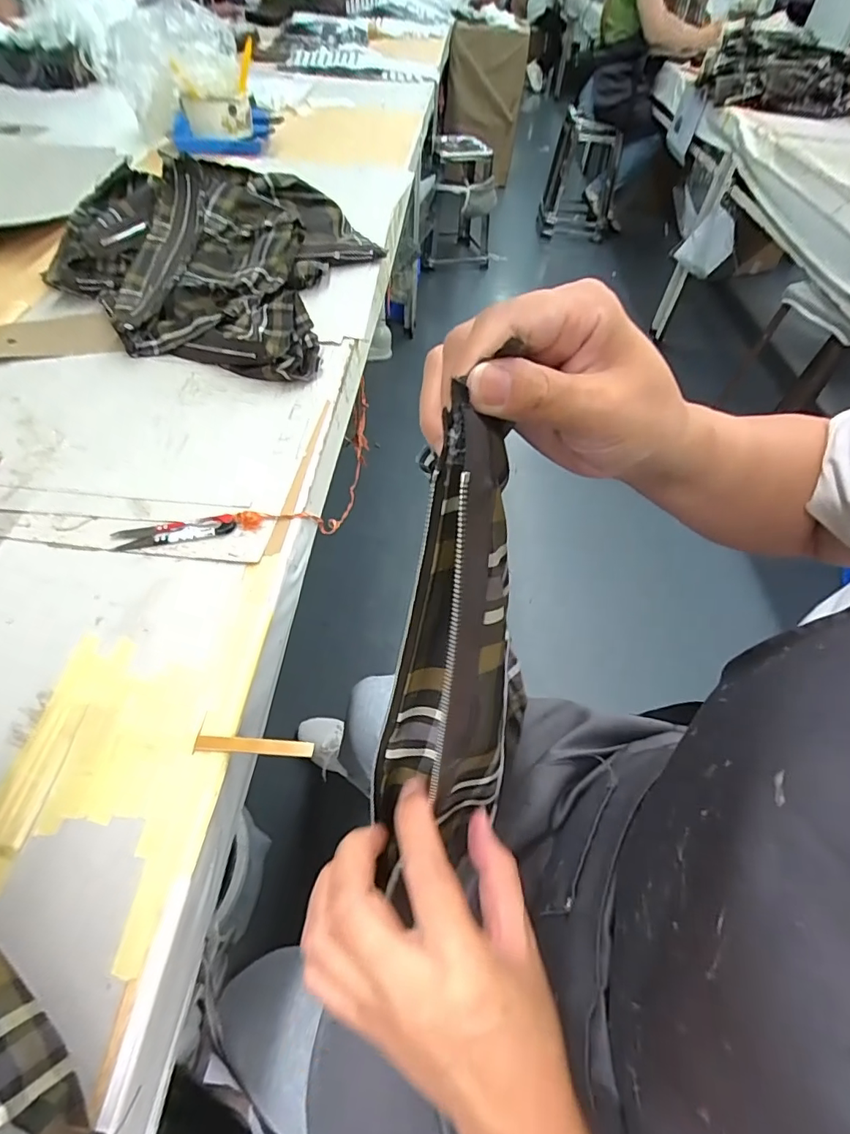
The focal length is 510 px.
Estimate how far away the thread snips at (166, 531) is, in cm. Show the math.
Edges: (112, 540), (238, 522)
Real size: about 11.4 cm
Size in the image = sqrt((238 - 112)^2 + (540 - 522)^2) = 127 px
Distance = focal length * real size / size in the image = 510 * 11.4 / 127 = 45.8 cm
